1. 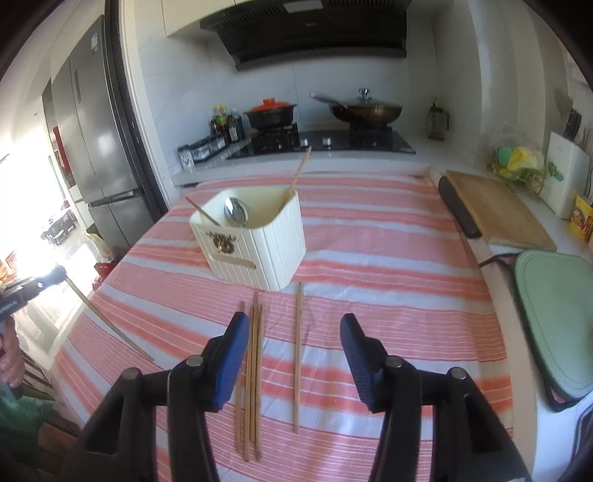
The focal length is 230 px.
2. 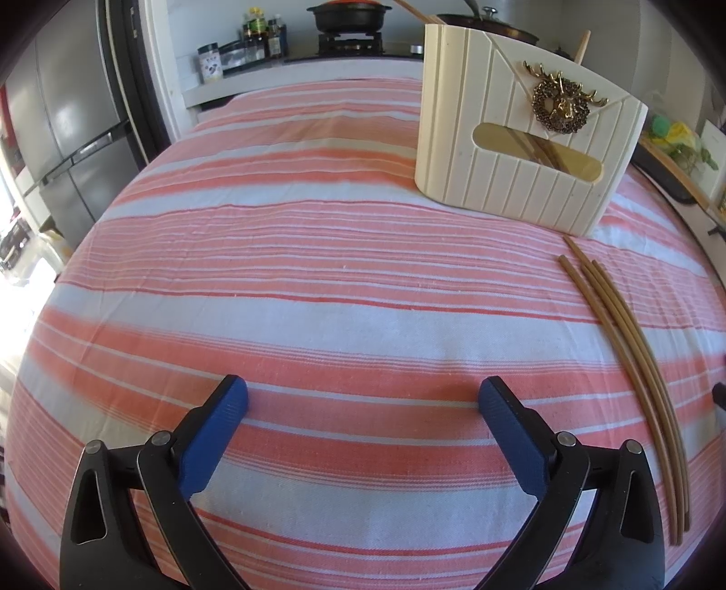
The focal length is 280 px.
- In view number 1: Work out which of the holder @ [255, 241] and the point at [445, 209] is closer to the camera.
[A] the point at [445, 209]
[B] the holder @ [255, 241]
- B
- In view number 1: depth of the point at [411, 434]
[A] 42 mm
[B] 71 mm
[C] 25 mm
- A
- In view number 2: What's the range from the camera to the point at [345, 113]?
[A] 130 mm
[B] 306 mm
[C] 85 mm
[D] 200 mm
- B
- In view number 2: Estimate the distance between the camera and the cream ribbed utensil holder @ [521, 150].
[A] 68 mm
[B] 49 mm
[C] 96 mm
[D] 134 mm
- D
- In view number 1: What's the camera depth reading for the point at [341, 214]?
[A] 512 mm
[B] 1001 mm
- A
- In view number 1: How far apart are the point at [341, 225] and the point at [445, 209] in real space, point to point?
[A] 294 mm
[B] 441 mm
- A
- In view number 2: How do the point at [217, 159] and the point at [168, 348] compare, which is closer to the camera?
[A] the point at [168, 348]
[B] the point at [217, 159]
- A
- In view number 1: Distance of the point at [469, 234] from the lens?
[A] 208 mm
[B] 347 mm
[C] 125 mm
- B
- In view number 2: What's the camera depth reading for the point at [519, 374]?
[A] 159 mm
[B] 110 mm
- B
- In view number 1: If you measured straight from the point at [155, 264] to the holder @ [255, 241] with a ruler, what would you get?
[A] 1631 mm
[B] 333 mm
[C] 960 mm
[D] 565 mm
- B
